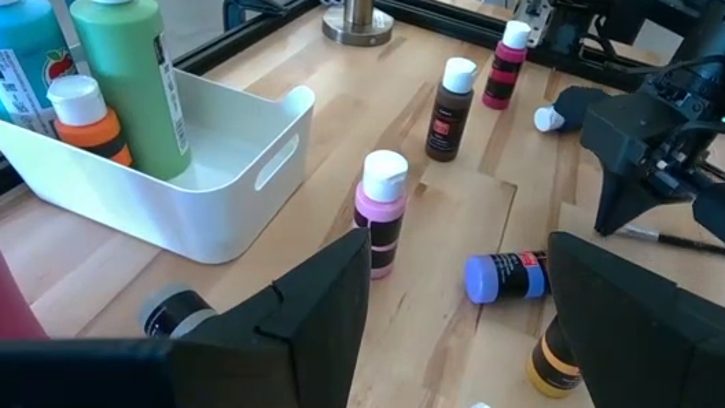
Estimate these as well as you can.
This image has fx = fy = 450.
If the camera's view of one object were obstructed by the other after lining them up, which would be doing the obstructing, the dark brown bottle at pixel (449, 110) or the tall teal bottle at pixel (10, 50)?
the tall teal bottle
To pass between the small orange bottle at pixel (83, 122) and the pink bottle at pixel (382, 210) without going around either, which side of the small orange bottle at pixel (83, 122) should the fingers skim past, left or right?
right
Sweeping a ruler's edge top-to-bottom across the picture, which object does it meet first, the tall teal bottle at pixel (10, 50) or the pink bottle at pixel (382, 210)?
the tall teal bottle
If a robot asked for the item further right, in the camera's view, chose wrongly, which did it take, the tall green bottle at pixel (125, 50) or the pink bottle at pixel (382, 210)?
the tall green bottle
If you stood facing the lens, would the tall teal bottle at pixel (10, 50) be on your right compared to the dark brown bottle at pixel (449, 110)?
yes
Which half of the photo would a careless crop have to discard to lose the tall green bottle at pixel (125, 50), right or left?
left
